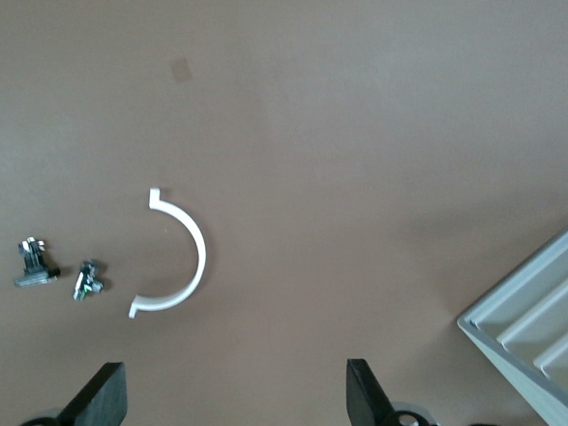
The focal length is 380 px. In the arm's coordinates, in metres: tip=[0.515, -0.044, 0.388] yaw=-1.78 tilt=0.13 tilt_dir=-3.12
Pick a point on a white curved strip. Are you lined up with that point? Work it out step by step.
White curved strip: pixel (143, 303)
Where the gripper would land: (246, 213)
Error right in the picture ≈ -0.158 m
Error up in the picture ≈ -0.133 m
Picture right, in the arm's axes = (cos(yaw), sin(yaw)) = (cos(-1.78), sin(-1.78)) = (-0.208, -0.978)
Picture up, in the arm's axes = (-sin(yaw), cos(yaw)) = (0.978, -0.208)
Move = error right × picture right + error up × picture up = -0.158 × (-0.208, -0.978) + (-0.133) × (0.978, -0.208) = (-0.097, 0.182) m
New position = tip + move = (0.515, -0.044) + (-0.097, 0.182) = (0.418, 0.138) m
Length of the move = √((-0.097)² + 0.182²) = 0.206 m
Lined up (within 0.02 m)? 0.206 ≥ 0.02, so no
